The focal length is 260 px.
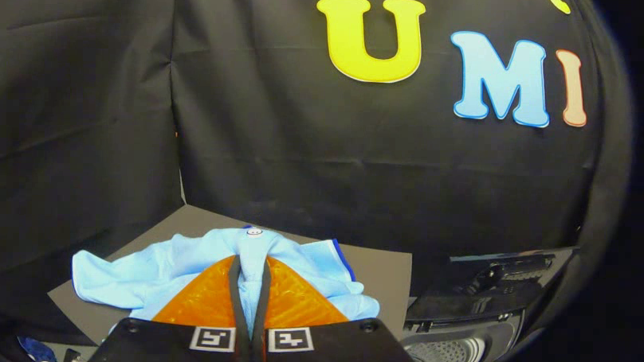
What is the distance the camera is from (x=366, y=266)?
32.4cm

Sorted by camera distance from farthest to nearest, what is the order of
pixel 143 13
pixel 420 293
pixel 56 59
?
pixel 420 293
pixel 143 13
pixel 56 59

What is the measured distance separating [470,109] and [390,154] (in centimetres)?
31.0

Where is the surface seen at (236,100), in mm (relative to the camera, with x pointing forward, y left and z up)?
(714, 249, 276)

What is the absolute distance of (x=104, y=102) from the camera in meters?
0.493

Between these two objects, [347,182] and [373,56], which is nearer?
[373,56]

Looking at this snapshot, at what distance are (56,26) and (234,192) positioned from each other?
2.728 ft

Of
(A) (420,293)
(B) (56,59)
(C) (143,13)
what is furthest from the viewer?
(A) (420,293)

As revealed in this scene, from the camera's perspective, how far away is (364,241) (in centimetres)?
93.1

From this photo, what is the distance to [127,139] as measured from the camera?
583mm

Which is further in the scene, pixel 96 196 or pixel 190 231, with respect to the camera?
pixel 96 196

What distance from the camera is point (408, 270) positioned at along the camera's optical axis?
1.021 feet

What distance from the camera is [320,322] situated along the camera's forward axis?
0.082 metres

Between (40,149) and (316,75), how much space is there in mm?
818

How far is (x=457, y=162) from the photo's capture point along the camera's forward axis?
746mm

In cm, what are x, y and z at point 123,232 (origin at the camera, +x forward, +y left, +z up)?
(62.9, 60.0, -21.0)

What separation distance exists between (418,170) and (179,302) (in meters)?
0.799

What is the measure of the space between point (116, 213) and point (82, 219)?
0.385ft

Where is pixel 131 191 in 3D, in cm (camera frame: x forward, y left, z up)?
(62.9, 56.0, -5.1)

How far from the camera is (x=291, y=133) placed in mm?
787

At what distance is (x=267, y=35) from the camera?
64.2cm

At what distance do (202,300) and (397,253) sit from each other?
30.6 cm

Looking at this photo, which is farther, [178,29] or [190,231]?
[178,29]
